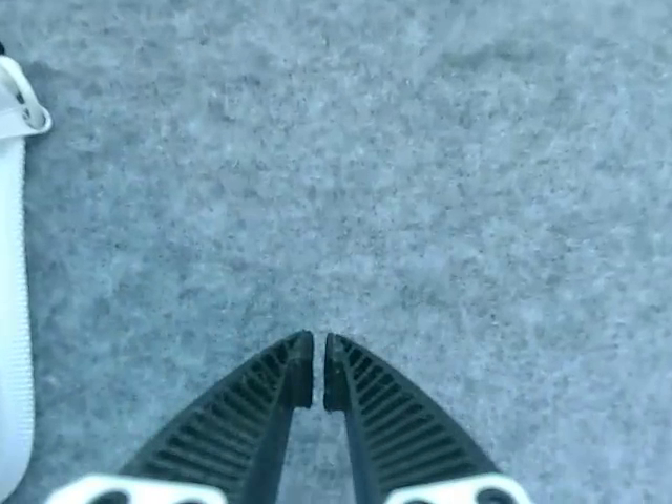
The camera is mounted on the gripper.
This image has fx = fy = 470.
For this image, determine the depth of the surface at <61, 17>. 16.1 cm.
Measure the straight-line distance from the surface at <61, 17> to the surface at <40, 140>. 4.5 cm.
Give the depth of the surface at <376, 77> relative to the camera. 15.2 cm.
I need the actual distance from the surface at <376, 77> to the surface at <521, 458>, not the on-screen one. 12.1 cm.
